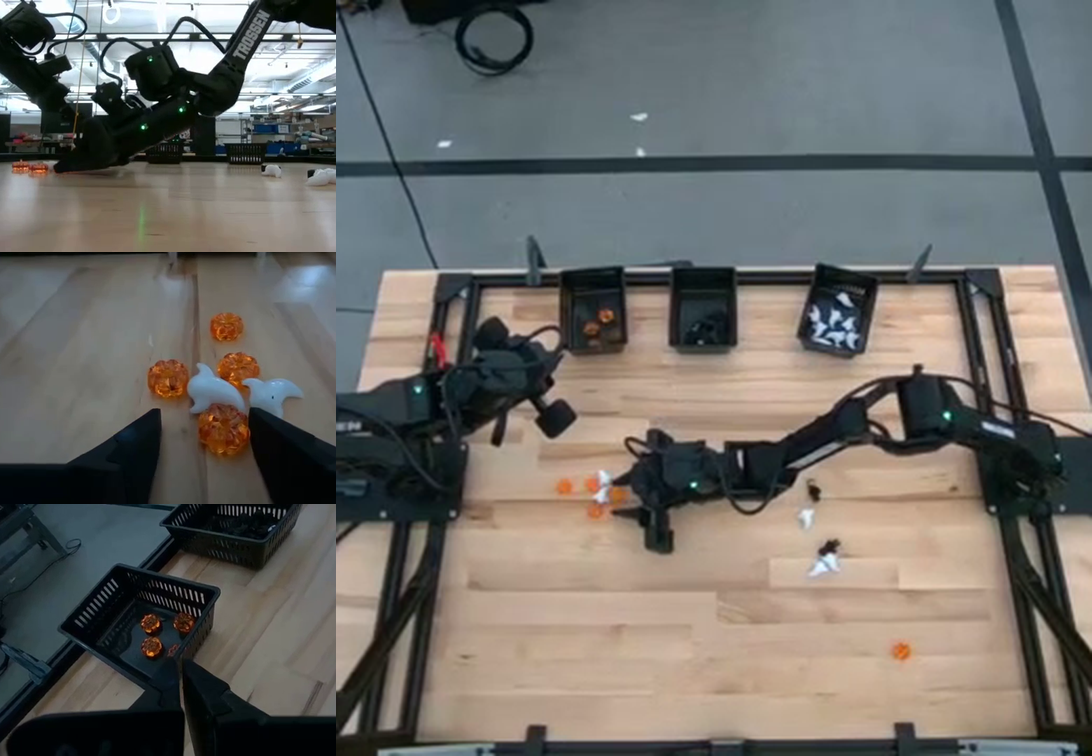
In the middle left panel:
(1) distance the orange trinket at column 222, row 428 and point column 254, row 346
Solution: Approx. 7.4 cm
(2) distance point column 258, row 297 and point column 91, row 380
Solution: Approx. 15.2 cm
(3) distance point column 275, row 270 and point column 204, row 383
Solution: Approx. 18.9 cm
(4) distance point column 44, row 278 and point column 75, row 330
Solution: Approx. 11.8 cm
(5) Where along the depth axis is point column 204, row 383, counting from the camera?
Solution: Approx. 11.5 cm
